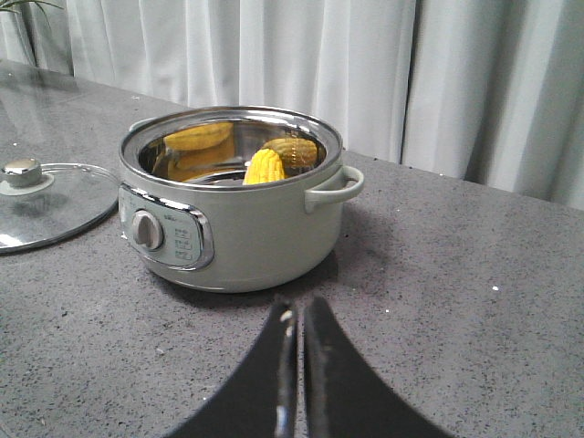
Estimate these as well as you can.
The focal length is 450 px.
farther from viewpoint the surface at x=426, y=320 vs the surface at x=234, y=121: The surface at x=234, y=121.
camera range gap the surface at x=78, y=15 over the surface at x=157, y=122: 638 mm.
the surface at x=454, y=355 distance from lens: 399 mm.
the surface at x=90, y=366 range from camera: 385 mm.
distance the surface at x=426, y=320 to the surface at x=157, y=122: 370 mm.
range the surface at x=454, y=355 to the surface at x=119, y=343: 301 mm.
